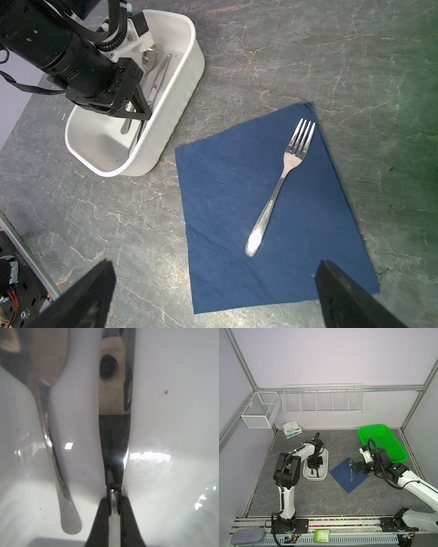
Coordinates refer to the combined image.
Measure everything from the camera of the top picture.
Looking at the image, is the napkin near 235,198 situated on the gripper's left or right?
right

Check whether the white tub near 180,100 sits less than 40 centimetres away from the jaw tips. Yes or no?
yes

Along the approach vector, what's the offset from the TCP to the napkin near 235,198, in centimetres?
15.9 centimetres

